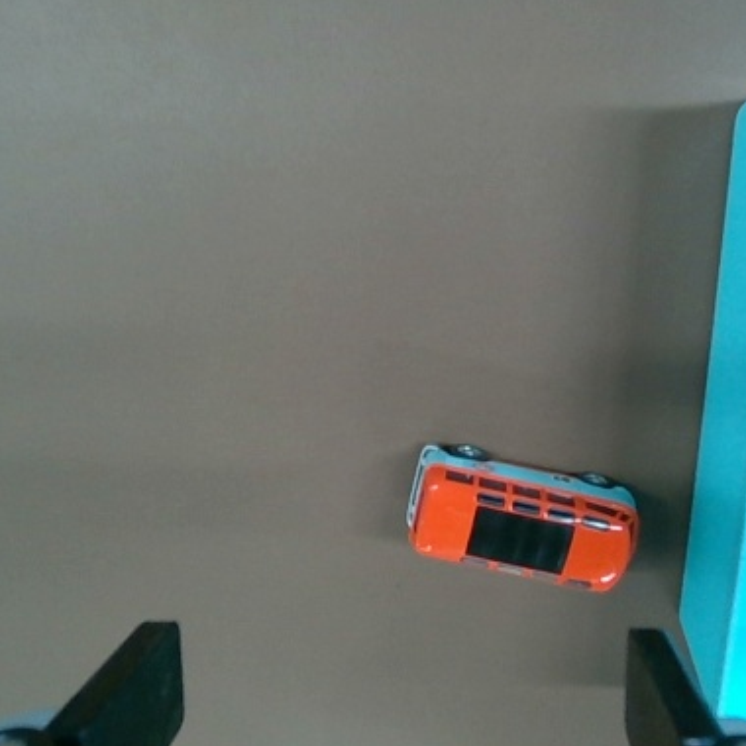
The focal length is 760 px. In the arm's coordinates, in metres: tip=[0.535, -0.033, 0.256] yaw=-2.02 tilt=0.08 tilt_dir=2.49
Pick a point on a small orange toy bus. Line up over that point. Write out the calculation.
Small orange toy bus: pixel (525, 523)
Spot straight below the gripper: (443, 385)
Error right in the picture ~ 0.041 m
Error up in the picture ~ -0.059 m
Picture right, in the arm's axes = (cos(yaw), sin(yaw)) = (cos(-2.02), sin(-2.02)) = (-0.434, -0.901)
Picture up, in the arm's axes = (-sin(yaw), cos(yaw)) = (0.901, -0.434)
Move = error right * picture right + error up * picture up = 0.041 * (-0.434, -0.901) + (-0.059) * (0.901, -0.434) = (-0.071, -0.011) m
Target = tip + move = (0.535, -0.033) + (-0.071, -0.011) = (0.464, -0.044) m
Distance to move = sqrt((-0.071)**2 + (-0.011)**2) = 0.072 m
Lined up already (within 0.02 m)? 0.072 >= 0.02, so no
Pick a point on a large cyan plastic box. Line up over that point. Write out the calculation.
Large cyan plastic box: pixel (723, 481)
Spot straight below the gripper: (443, 385)
Error right in the picture ~ 0.138 m
Error up in the picture ~ -0.038 m
Picture right, in the arm's axes = (cos(yaw), sin(yaw)) = (cos(-2.02), sin(-2.02)) = (-0.434, -0.901)
Picture up, in the arm's axes = (-sin(yaw), cos(yaw)) = (0.901, -0.434)
Move = error right * picture right + error up * picture up = 0.138 * (-0.434, -0.901) + (-0.038) * (0.901, -0.434) = (-0.094, -0.108) m
Target = tip + move = (0.535, -0.033) + (-0.094, -0.108) = (0.441, -0.141) m
Distance to move = sqrt((-0.094)**2 + (-0.108)**2) = 0.143 m
Lined up already (within 0.02 m)? 0.143 >= 0.02, so no
